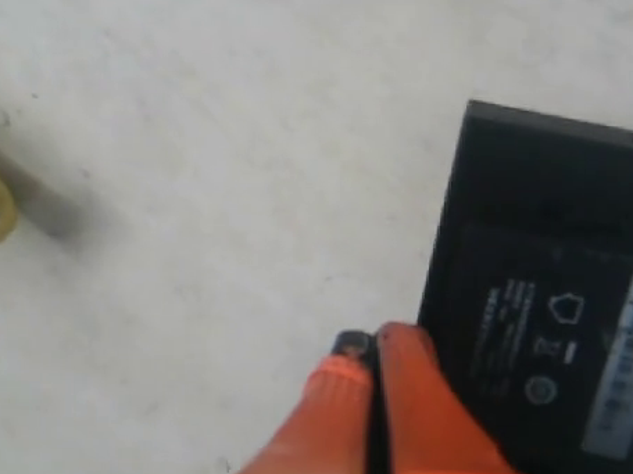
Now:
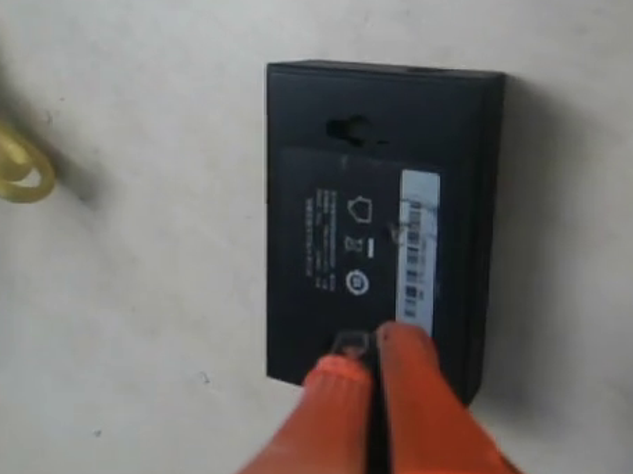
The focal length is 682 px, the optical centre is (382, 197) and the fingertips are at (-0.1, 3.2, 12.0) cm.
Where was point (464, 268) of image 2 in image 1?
out of view
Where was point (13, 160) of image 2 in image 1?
out of view
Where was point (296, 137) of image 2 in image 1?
[490, 214]
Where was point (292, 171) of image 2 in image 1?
[474, 252]
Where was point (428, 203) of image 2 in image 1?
out of view
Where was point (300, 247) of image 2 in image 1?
[468, 344]
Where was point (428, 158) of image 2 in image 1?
out of view
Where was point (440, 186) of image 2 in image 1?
out of view
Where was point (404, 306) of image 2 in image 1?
[600, 419]
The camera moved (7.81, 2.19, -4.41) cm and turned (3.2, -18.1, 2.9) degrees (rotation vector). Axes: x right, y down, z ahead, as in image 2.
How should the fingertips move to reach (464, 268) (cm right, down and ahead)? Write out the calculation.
Match in image 1: out of view, so can't triangulate
Estimated depth ≈ 14.8 cm
Right of the camera = (x − centre x) × depth ÷ focal length = (464 − 382) × 14.8 ÷ 682 = 1.8 cm
Down from the camera = (y − centre y) × depth ÷ focal length = (268 − 197) × 14.8 ÷ 682 = 1.5 cm
From the fingertips = (right, down, depth) − fingertips = (1.8, 1.5, 14.8) − (-0.1, 3.2, 12.0) = (1.9, -1.7, 2.8) cm
Between the fingers? no
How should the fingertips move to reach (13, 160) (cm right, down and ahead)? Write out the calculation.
Match in image 1: out of view, so can't triangulate
Estimated depth ≈ 22.2 cm
Right of the camera = (x − centre x) × depth ÷ focal length = (13 − 382) × 22.2 ÷ 682 = -12.0 cm
Down from the camera = (y − centre y) × depth ÷ focal length = (160 − 197) × 22.2 ÷ 682 = -1.2 cm
From the fingertips = (right, down, depth) − fingertips = (-12.0, -1.2, 22.2) − (-0.1, 3.2, 12.0) = (-11.9, -4.4, 10.2) cm
Between the fingers? no
